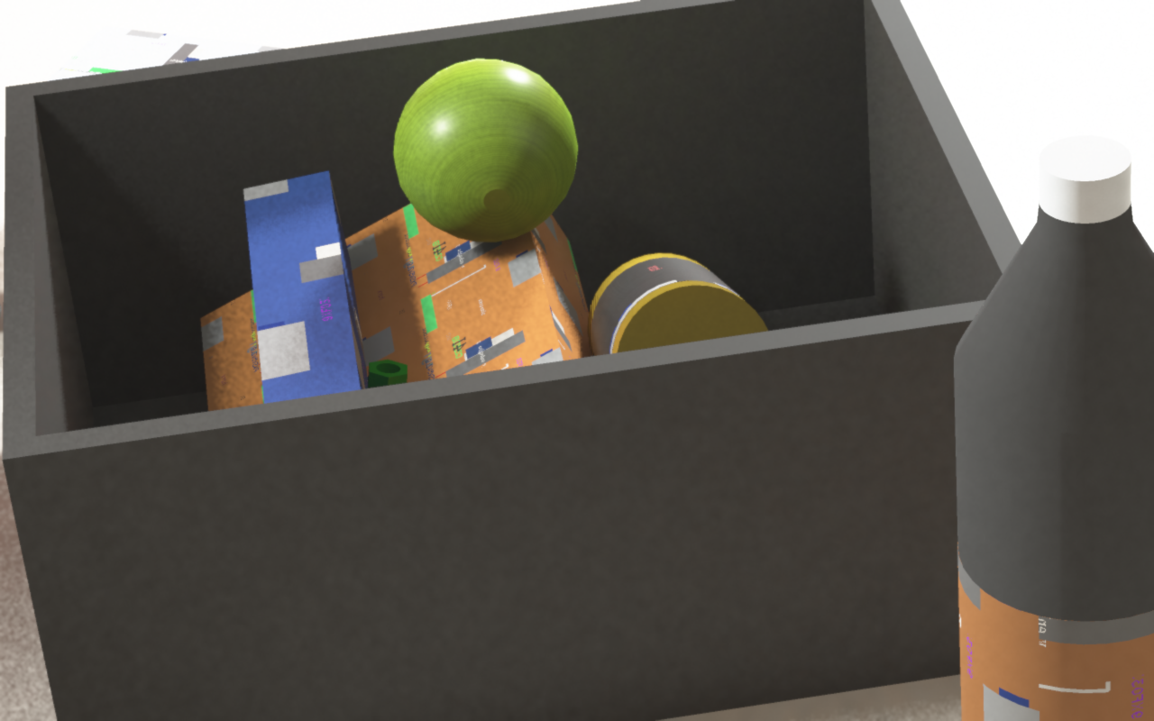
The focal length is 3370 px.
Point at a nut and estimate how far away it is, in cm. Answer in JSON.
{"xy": [386, 373], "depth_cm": 140.0}
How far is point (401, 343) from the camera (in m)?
1.442
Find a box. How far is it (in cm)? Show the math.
Pixel: (303, 290)
Endpoints: (254, 293), (353, 279)
Span in pixels = √((353 − 254)² + (293 − 279)²) = 100 px
Actual span ≈ 4.4 cm
Distance from the camera = focal length × actual span ÷ span in pixels = 3370 × 4.4 ÷ 100 = 148.3 cm
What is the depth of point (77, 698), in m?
1.317
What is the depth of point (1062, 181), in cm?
108.7
